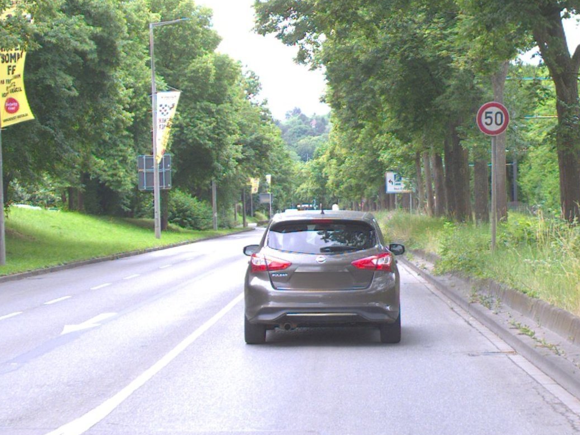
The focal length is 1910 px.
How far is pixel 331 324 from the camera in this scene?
2040 centimetres

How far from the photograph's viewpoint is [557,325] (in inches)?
859

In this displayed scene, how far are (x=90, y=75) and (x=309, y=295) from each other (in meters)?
41.2

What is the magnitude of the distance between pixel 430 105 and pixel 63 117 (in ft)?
55.3

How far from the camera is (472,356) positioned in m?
20.1

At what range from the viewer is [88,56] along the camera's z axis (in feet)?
197

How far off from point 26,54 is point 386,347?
32607 millimetres

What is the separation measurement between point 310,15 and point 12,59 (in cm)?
1554

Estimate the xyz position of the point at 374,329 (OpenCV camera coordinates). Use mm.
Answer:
(942, 1233, 21213)

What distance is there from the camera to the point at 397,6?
34081 mm

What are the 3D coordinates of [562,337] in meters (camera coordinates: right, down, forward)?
(2.93, 1.28, 20.45)

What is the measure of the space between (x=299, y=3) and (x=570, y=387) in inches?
924

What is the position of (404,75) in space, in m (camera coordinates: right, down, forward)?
(3.57, -4.41, 59.69)

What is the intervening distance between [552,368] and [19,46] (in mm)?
29045

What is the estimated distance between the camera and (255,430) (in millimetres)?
13357

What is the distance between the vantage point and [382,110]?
66.6 metres

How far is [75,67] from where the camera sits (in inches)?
2299

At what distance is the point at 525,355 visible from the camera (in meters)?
20.0
